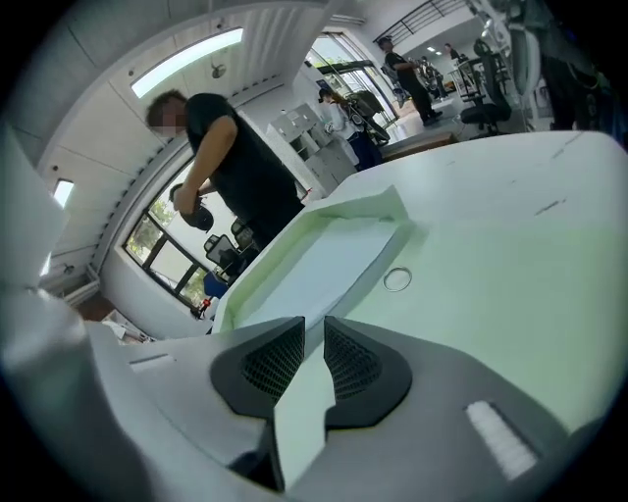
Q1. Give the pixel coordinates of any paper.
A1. (323, 271)

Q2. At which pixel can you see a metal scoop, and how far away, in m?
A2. I don't see a metal scoop.

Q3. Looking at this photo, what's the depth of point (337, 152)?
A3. 2.59 m

